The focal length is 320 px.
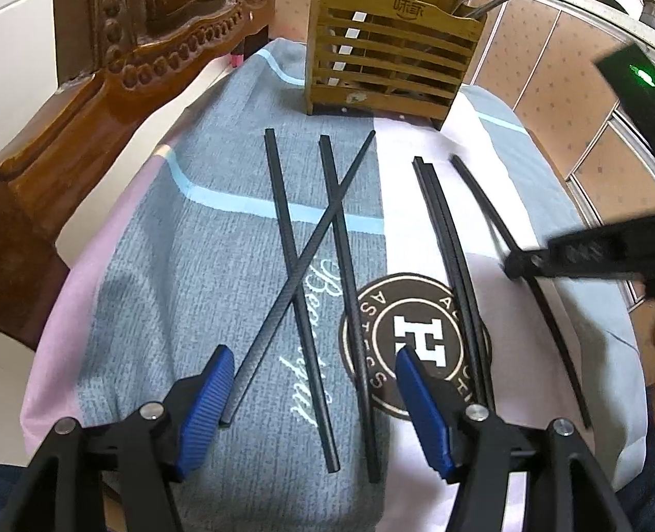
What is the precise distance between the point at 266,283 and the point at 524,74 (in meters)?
1.211

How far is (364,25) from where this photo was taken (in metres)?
0.195

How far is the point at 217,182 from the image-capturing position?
0.646 feet

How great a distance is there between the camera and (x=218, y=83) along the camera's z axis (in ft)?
0.797

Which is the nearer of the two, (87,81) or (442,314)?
(87,81)

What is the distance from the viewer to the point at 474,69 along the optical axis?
1178mm

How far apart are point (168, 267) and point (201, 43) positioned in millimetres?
153

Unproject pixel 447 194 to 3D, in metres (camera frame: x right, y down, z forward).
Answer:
(0.092, -0.054, 0.226)

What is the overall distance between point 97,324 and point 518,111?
124.2 centimetres

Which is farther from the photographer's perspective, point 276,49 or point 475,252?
point 276,49

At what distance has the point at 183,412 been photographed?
0.074 metres

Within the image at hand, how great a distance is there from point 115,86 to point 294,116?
0.182 meters

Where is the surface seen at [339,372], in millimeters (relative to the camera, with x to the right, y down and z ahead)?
(6, 49, 140)

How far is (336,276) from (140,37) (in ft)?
0.552

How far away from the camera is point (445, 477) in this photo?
6.2 cm

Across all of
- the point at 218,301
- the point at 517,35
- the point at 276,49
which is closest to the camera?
the point at 218,301

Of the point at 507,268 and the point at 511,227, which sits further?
the point at 511,227

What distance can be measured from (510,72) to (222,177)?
49.23 inches

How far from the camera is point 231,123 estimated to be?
0.236 metres

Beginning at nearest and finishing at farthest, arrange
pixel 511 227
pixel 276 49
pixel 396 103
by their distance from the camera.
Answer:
pixel 511 227 → pixel 396 103 → pixel 276 49

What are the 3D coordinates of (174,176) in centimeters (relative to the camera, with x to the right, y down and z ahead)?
(-9.2, -5.4, 17.0)

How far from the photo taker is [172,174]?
6.61 inches

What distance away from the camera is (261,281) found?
0.159m
